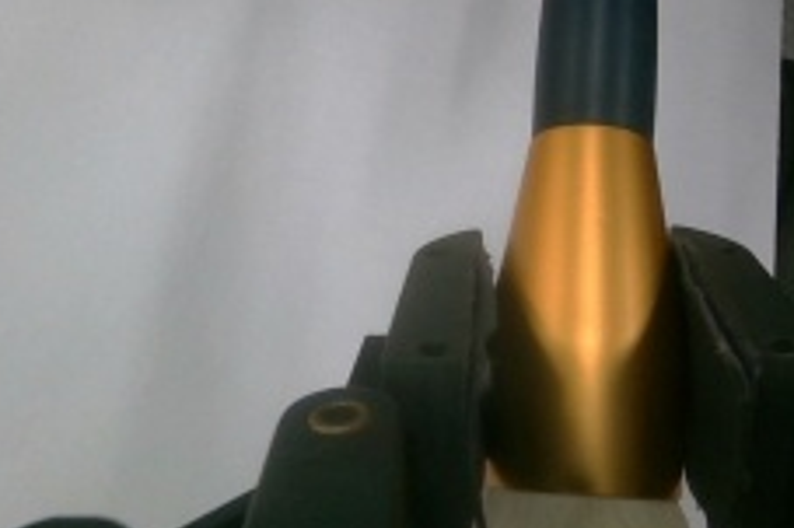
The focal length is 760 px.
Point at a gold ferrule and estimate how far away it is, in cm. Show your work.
Location: (589, 389)
Opposite edges: (585, 127), (585, 494)
Span in the image = 494 - 127 = 367 px
Actual span ≈ 3.8 cm
Depth = focal length · actual span / span in the image = 760 · 3.8 / 367 = 7.9 cm
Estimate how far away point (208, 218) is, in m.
0.202
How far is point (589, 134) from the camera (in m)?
0.082
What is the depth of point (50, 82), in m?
0.209
